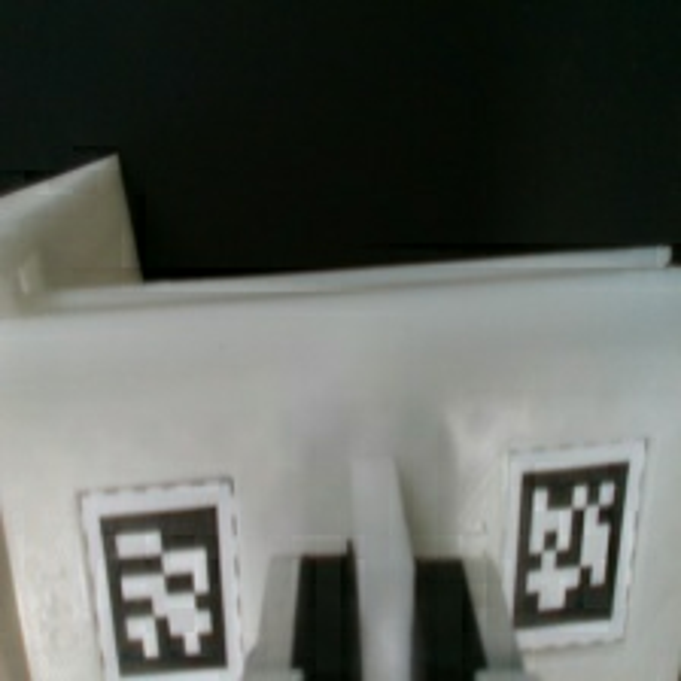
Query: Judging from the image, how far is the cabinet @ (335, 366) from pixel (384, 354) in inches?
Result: ~0.4 inches.
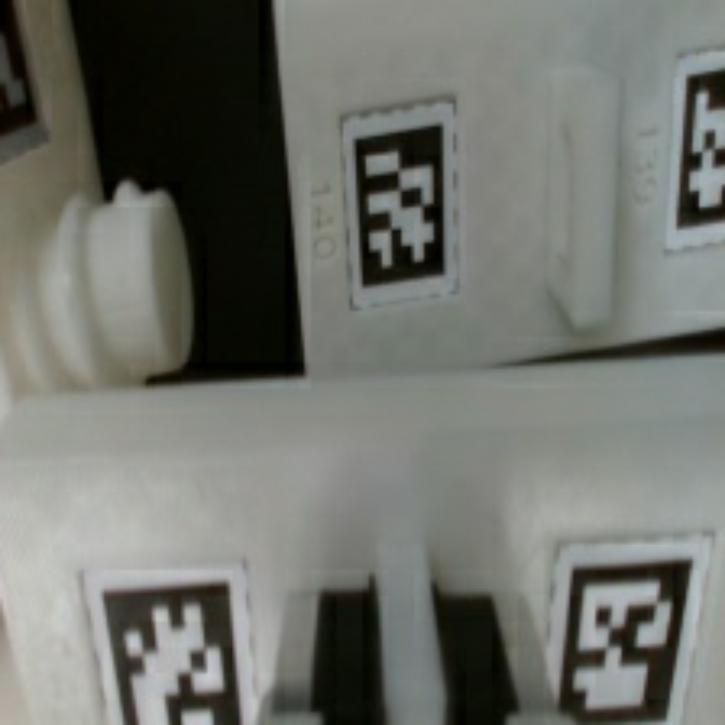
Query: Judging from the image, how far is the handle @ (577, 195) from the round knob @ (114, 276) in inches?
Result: ~3.5 inches.
